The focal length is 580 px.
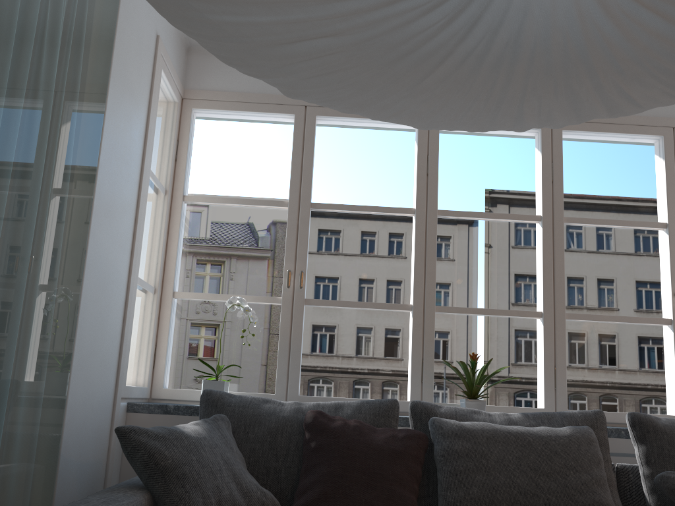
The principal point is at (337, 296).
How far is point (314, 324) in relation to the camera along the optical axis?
60.1m

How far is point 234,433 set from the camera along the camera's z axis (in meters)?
2.26

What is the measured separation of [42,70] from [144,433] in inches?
45.8

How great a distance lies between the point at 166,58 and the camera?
2893 millimetres

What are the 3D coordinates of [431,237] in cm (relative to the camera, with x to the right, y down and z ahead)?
(50, -32, 313)

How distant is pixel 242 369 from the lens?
59.5 m

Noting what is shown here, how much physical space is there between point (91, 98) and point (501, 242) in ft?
176

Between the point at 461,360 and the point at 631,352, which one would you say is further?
the point at 461,360

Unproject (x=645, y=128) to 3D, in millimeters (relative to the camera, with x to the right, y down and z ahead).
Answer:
(1723, -942, 3266)

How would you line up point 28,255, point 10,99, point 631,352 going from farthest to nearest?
1. point 631,352
2. point 28,255
3. point 10,99

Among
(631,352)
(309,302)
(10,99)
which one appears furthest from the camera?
(631,352)

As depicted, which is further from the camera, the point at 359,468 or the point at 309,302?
the point at 309,302

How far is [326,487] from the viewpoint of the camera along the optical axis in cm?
205

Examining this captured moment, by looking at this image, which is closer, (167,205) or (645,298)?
(167,205)

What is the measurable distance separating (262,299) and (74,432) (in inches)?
47.7

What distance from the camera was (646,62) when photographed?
0.98 metres

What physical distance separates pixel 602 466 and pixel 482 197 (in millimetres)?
26214

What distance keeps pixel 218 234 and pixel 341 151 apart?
34605 mm

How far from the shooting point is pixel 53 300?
1881 millimetres

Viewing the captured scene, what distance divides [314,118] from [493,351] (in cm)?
5135

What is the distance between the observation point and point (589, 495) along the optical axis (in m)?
2.07

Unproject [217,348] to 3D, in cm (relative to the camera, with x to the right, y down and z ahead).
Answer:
(-1241, 537, 6012)

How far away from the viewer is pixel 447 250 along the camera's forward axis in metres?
57.2
